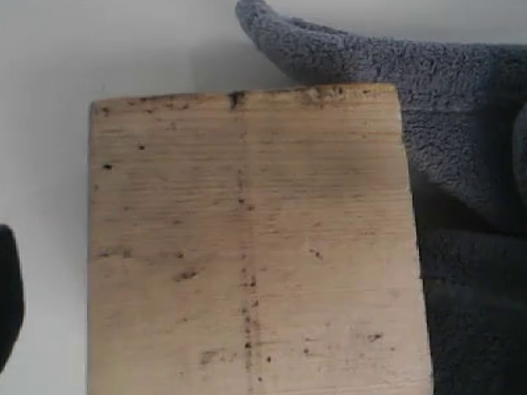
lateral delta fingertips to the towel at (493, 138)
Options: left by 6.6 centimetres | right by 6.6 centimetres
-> right by 6.6 centimetres
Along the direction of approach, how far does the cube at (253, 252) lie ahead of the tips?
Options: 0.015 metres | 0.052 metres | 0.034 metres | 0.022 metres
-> 0.034 metres
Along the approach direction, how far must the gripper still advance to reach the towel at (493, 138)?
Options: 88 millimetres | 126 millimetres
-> 88 millimetres
